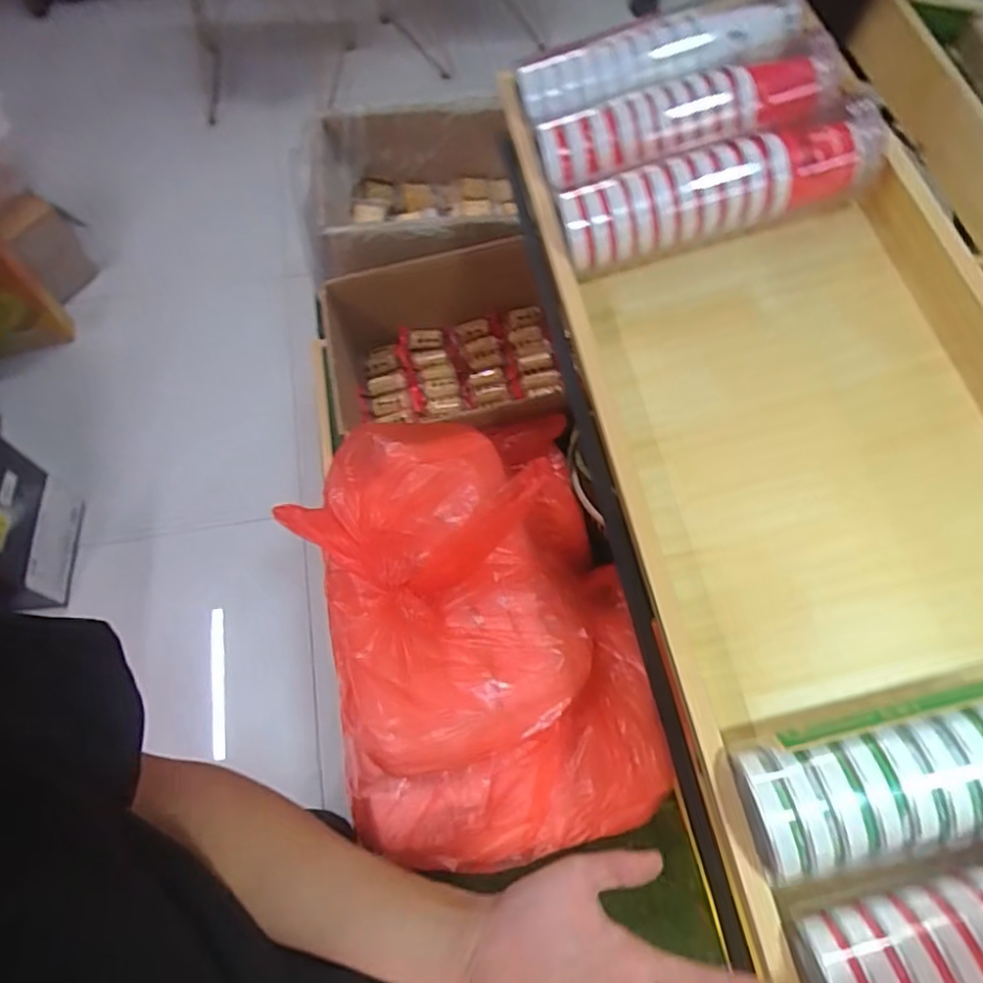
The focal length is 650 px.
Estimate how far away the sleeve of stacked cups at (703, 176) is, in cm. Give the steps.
Edge pixels: (563, 236), (886, 136)
Physical size ≈ 32.0 cm
Size in the image = √((886 − 563)² + (236 − 136)²) = 338 px
Distance = focal length × physical size ÷ size in the image = 650 × 32.0 ÷ 338 = 61.5 cm
